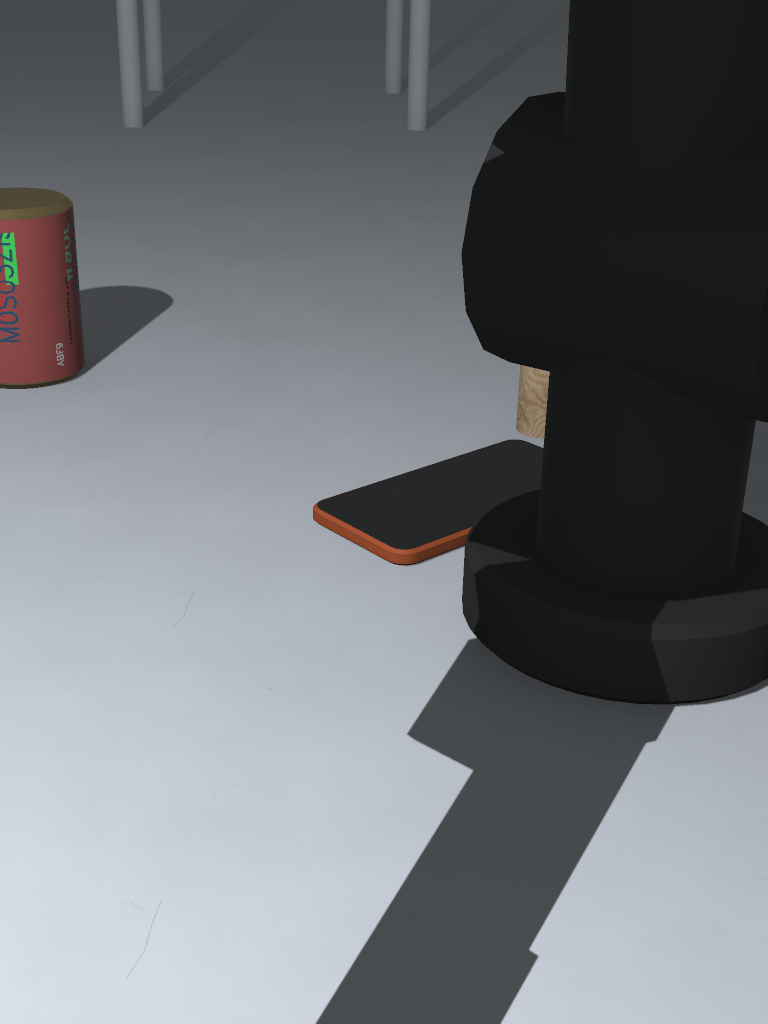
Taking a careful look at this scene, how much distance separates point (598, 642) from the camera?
49.4 cm

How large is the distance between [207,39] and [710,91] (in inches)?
104.15

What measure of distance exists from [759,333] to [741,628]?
12.0cm

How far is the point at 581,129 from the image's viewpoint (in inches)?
18.12

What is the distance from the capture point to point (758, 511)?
2.198 ft

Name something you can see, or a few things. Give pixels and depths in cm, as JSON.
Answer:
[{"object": "phone", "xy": [432, 502], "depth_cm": 65.1}]

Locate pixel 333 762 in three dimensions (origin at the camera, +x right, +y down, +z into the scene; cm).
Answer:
(-1.8, 8.9, 46.6)

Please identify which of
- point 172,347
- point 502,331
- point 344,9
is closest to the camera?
point 502,331

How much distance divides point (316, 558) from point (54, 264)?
0.30 m

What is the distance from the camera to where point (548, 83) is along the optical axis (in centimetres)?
228.9

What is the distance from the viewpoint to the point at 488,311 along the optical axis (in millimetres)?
496

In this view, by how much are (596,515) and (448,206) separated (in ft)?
2.90

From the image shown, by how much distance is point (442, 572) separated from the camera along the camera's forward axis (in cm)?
60.1

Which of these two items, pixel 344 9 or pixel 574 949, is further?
pixel 344 9

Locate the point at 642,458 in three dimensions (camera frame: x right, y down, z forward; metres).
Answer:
(0.096, -0.020, 0.491)

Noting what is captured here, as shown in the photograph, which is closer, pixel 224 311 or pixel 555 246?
pixel 555 246

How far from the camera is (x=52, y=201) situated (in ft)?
2.59

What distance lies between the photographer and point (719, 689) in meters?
0.50
